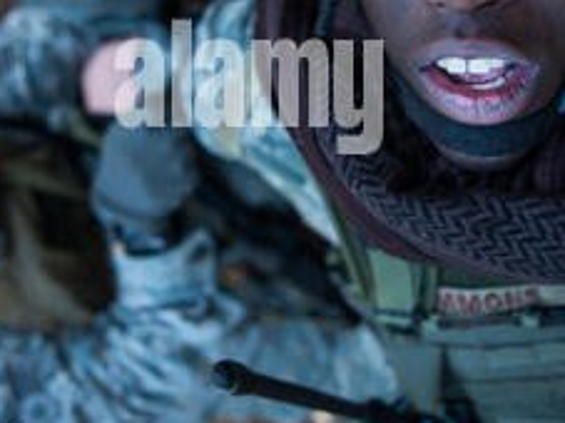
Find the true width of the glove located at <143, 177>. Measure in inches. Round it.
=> 4 inches
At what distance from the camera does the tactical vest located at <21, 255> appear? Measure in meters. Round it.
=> 0.89 meters
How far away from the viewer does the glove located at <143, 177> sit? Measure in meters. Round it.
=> 0.78 meters
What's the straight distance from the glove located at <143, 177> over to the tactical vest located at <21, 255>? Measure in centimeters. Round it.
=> 18 centimeters
